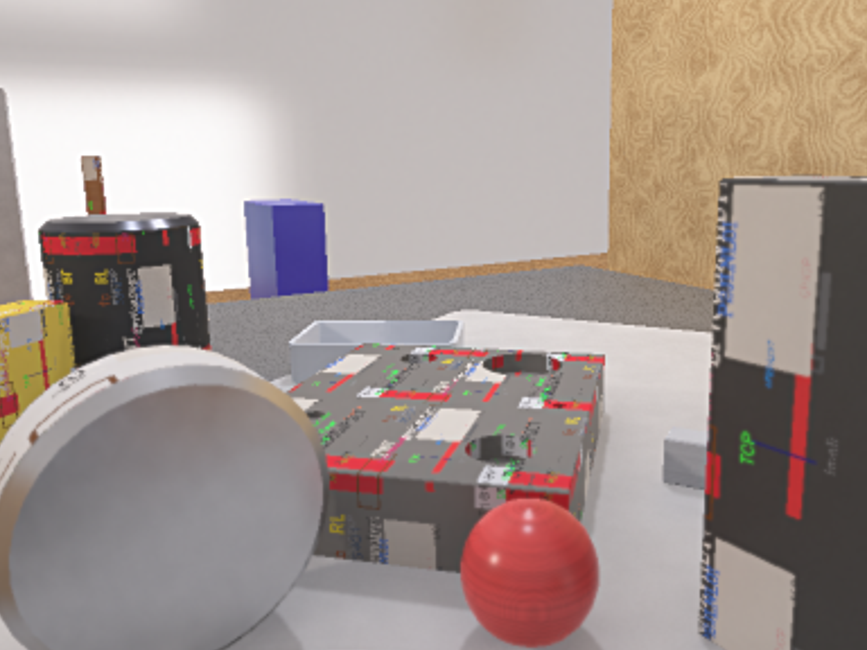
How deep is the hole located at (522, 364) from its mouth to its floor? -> 1.0 centimetres.
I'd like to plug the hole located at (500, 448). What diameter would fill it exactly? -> 2.6 centimetres.
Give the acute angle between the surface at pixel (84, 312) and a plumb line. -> 0 degrees.
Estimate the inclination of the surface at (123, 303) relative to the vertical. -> 0 degrees.
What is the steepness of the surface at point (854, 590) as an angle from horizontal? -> 90 degrees.
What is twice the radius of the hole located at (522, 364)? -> 4.2 centimetres.
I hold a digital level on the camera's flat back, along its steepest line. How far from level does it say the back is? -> 77 degrees.
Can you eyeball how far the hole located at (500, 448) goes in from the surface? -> 1.0 centimetres.
